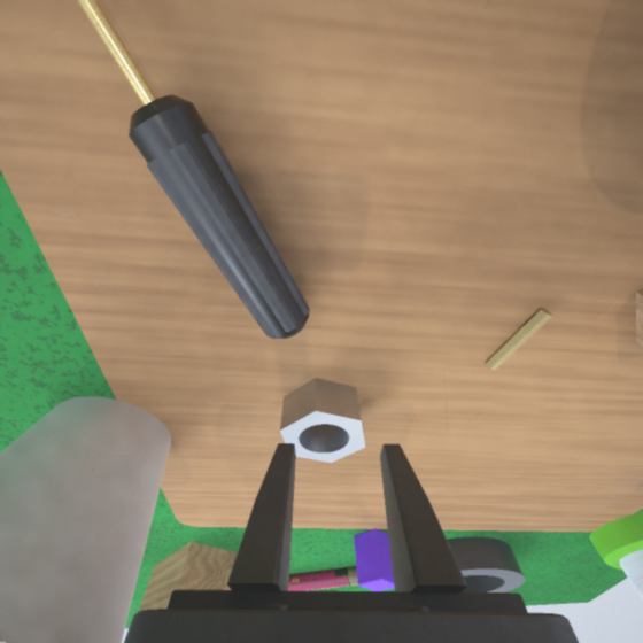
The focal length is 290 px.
A string stretched from the spot at (558, 95) to the block at (373, 560) would measure 31.0 cm.
From the marker at (324, 579) to the screwdriver at (207, 194) it is 39.5 cm.
In terms of distance to the camera, between the block at (373, 560) and the spot at (75, 7) the larger belongs to the block at (373, 560).
The segment joining the cup at (77, 520) and the nut at (323, 409) has a length of 10.1 cm.
The estimated depth of the marker at (324, 579) from the camera is 31.5 cm.
